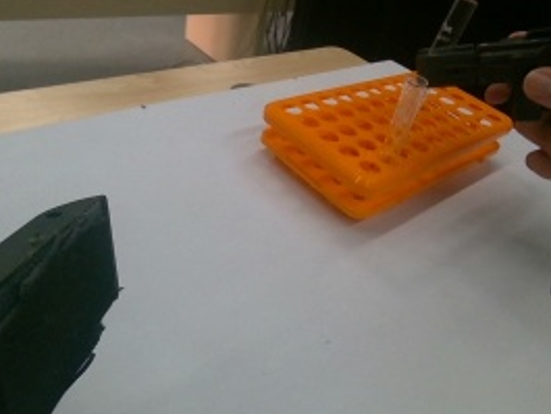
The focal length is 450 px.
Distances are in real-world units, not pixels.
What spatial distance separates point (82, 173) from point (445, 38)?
285mm

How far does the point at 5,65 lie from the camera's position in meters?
1.791

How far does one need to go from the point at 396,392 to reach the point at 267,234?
5.38 inches

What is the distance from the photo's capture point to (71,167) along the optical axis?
0.345m

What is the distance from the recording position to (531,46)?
30.2 centimetres

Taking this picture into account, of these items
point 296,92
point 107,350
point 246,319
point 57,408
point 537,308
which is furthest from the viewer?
point 296,92

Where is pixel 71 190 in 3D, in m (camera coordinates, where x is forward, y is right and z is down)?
(0.325, -0.145, -0.012)

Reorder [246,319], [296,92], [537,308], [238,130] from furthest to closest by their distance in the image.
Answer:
1. [296,92]
2. [238,130]
3. [537,308]
4. [246,319]

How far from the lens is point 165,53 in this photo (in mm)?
2156

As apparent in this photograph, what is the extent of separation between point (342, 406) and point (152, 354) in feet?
0.339

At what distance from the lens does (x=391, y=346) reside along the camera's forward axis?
0.272 meters

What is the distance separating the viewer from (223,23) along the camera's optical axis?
6.686ft

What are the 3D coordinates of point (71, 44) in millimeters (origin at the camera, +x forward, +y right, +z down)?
(2046, -920, -733)

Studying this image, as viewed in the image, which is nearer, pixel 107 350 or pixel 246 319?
pixel 107 350

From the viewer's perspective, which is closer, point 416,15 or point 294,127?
point 294,127

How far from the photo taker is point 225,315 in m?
0.267

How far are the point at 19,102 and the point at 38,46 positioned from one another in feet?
6.010

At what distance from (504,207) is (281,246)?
232mm

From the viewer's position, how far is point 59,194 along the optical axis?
31.9cm

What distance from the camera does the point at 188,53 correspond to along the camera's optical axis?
220.4cm

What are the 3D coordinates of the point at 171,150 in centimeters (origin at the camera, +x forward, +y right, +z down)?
(38.5, -8.8, -4.8)

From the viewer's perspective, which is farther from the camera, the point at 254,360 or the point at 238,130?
the point at 238,130

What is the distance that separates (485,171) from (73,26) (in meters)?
2.287
